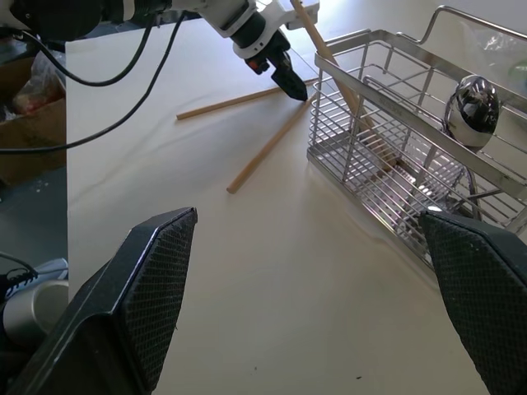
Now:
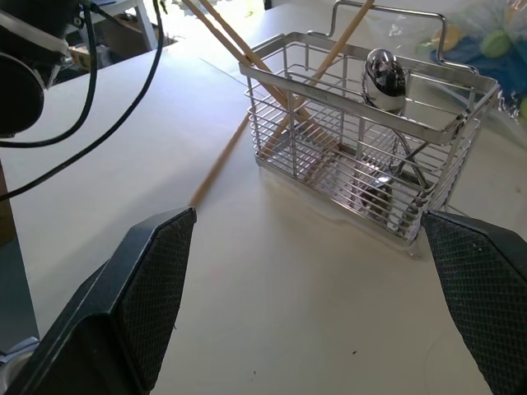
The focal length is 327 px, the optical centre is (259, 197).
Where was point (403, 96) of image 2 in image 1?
[489, 134]
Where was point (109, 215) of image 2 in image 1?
[152, 174]
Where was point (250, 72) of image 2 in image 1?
[324, 65]
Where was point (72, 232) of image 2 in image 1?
[115, 182]
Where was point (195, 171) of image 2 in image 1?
[243, 150]
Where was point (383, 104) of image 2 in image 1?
[463, 136]
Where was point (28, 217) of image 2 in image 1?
[79, 158]
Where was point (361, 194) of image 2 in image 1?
[406, 218]
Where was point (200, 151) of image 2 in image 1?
[253, 130]
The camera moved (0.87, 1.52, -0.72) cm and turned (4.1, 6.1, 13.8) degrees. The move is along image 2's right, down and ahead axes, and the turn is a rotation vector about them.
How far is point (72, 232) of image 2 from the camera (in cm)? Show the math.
Match in image 1: (115, 182)
Lens distortion: small
Without the rotation = (115, 182) rotated by (-4.1, -6.1, -13.8) degrees = (74, 246)
Disparity in y = 246 − 232 = 14 px
Pixels from centre = 246 − 197 = 49 px
Depth = (focal length × move down − pixels from centre × move ahead) ÷ disparity = (327 × 1.52 − 49 × (-0.72)) ÷ 14 = (497.04 − (-35.28)) ÷ 14 = 532.32 ÷ 14 = 38.0 cm
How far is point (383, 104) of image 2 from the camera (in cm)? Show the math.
Match in image 1: (463, 136)
Lens distortion: small
Without the rotation = (463, 136) rotated by (-4.1, -6.1, -13.8) degrees = (399, 123)
Disparity in y = 123 − 104 = 19 px
Pixels from centre = 123 − 197 = -74 px
Depth = (focal length × move down − pixels from centre × move ahead) ÷ disparity = (327 × 1.52 − (-74) × (-0.72)) ÷ 19 = (497.04 − 53.28) ÷ 19 = 443.76 ÷ 19 = 23.4 cm
